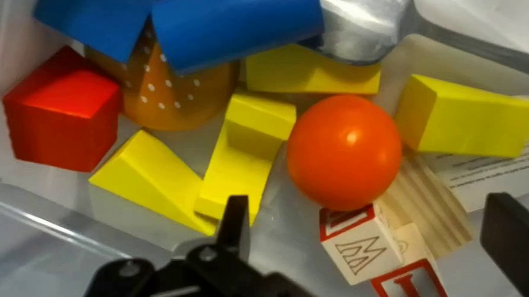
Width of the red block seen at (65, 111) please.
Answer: about 4.4 cm
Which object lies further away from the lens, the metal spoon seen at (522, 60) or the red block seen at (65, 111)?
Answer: the metal spoon
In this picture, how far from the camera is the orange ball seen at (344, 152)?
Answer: about 18.0 cm
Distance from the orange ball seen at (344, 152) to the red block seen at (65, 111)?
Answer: about 11.1 cm
